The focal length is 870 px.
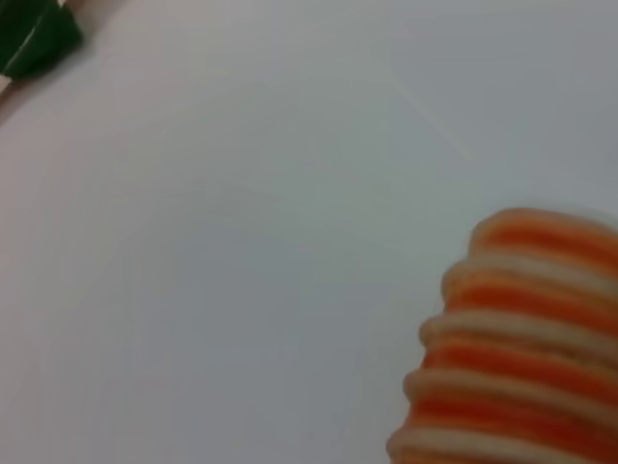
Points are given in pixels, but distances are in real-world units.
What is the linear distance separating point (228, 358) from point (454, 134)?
0.10 metres

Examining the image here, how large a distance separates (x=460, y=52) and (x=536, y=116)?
1.56 inches

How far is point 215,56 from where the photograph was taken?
13.05 inches

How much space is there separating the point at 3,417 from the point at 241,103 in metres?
0.13

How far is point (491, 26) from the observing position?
309 mm

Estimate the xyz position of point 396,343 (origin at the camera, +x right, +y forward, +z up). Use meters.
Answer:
(0.025, 0.252, -0.032)

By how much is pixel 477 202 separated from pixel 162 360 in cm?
10.9

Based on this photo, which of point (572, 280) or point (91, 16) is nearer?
point (572, 280)

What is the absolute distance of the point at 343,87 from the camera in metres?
0.31

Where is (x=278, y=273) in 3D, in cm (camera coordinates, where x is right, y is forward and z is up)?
(-1.0, 27.4, -1.3)

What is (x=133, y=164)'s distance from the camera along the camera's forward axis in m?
0.31

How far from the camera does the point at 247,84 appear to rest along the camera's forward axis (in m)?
0.32

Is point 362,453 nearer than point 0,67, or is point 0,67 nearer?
point 362,453

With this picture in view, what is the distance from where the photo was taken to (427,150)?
287 mm

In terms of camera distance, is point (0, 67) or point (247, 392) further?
point (0, 67)

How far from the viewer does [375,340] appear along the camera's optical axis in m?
0.25

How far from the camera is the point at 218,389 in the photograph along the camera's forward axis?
0.26 m

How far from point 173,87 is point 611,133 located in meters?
0.16

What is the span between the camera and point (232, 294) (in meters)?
0.27

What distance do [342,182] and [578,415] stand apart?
115mm

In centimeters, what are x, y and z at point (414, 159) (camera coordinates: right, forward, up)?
(3.5, 28.6, 2.4)
